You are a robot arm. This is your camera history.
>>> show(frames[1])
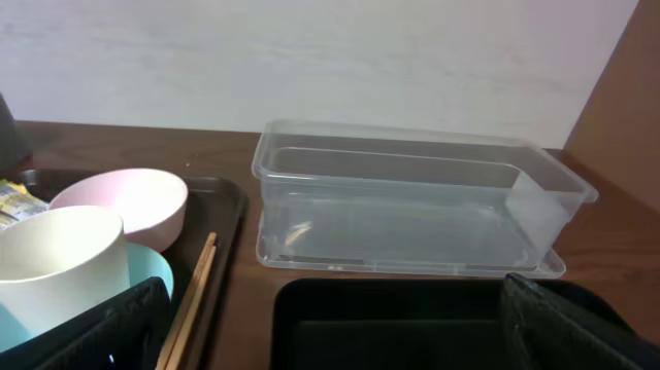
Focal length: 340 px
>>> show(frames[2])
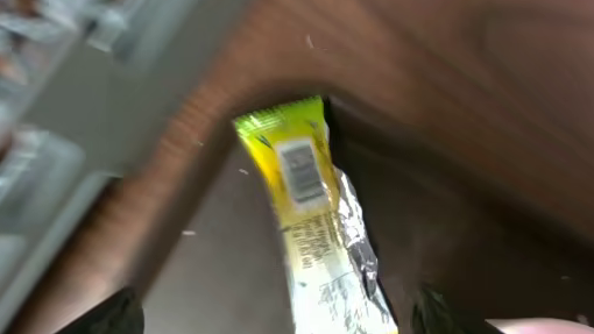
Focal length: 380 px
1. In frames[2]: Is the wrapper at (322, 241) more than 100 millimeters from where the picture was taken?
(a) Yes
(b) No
(a)
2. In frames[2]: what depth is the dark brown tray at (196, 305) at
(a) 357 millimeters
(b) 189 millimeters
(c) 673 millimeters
(b)
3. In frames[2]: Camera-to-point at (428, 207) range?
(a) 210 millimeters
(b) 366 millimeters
(a)
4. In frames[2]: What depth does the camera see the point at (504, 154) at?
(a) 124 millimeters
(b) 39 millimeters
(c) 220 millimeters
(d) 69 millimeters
(c)
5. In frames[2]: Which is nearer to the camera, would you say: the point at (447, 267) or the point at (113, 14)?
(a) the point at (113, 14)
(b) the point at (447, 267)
(a)
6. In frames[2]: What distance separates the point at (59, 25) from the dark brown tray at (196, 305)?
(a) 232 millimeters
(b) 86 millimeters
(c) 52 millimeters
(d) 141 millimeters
(d)
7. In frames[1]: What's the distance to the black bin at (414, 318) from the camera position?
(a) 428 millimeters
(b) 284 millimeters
(b)
